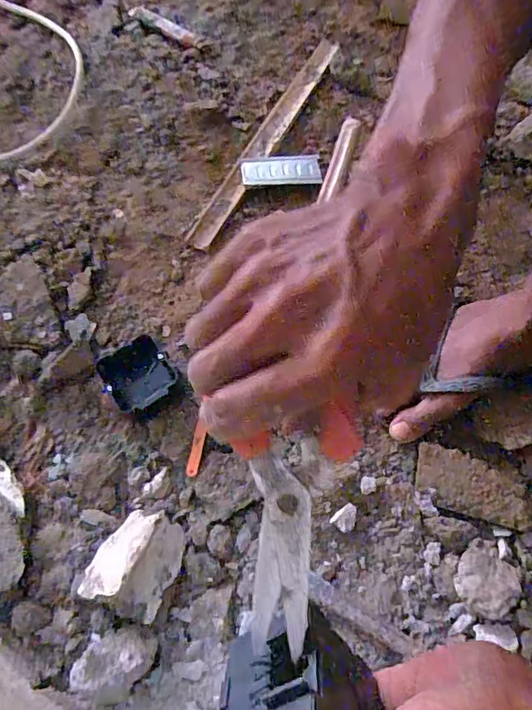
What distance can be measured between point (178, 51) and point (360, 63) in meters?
0.255

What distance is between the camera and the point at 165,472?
512 mm

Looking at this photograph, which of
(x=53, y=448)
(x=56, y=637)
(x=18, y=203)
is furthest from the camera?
(x=18, y=203)

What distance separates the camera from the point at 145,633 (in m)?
0.445

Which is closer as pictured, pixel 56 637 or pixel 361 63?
pixel 56 637

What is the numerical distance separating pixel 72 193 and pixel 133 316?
7.35 inches

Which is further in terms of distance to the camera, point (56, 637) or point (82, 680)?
point (56, 637)

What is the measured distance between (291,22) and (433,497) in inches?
26.29

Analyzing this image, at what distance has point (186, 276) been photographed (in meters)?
0.595

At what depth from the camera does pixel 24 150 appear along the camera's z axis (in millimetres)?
641

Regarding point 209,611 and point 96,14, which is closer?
point 209,611

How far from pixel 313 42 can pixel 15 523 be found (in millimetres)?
708

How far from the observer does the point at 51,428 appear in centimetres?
54.2

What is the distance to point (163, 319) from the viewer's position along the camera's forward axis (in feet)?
1.910

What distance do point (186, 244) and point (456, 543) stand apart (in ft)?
1.473

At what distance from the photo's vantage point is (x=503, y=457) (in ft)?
1.618

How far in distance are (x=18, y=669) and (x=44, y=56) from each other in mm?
719

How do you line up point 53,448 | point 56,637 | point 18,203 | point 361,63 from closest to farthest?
1. point 56,637
2. point 53,448
3. point 18,203
4. point 361,63

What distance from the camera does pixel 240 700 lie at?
20.0cm

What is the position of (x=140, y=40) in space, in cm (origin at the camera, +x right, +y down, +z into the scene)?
(-16.8, -42.5, 69.6)

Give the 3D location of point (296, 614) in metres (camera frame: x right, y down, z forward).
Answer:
(0.013, 0.111, 0.206)

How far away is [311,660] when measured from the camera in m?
0.201

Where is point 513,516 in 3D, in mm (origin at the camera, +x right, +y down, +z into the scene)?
(248, 161, 471)
